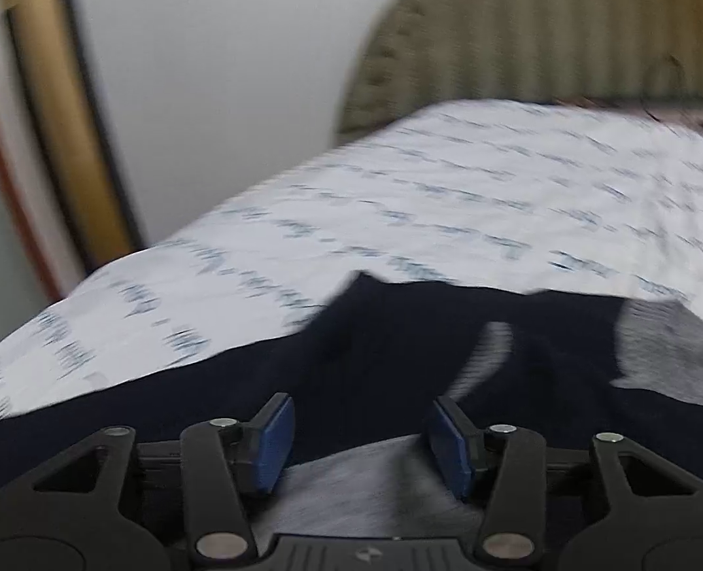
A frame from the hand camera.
In this image, is pixel (73, 131) over 0.8 m away from the camera? True or false?
False.
How far away does pixel (495, 246) sit from the point where this was shot? In metres, please. Leave out the unit.
0.353
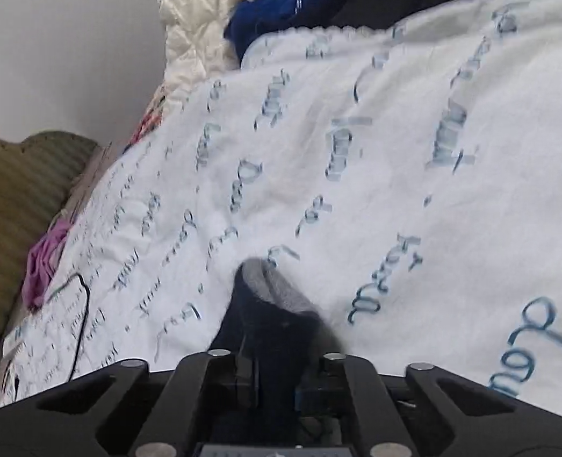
In this image, is pixel (203, 344) over 0.08 m away from the camera? True or false?
True.
How far away does pixel (344, 388) sit from the point where this was shot? In metres, please. Leave out the unit.
0.084
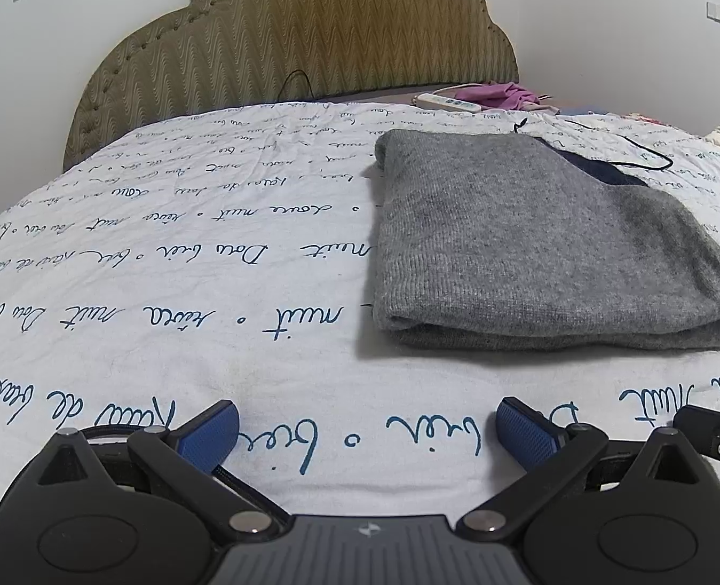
In this image, is pixel (372, 4) over 0.6 m away from the camera? True or false?
True.
How far away does pixel (423, 147) sit from the point where this was shot? In metres, please. Leave out the unit.
0.269
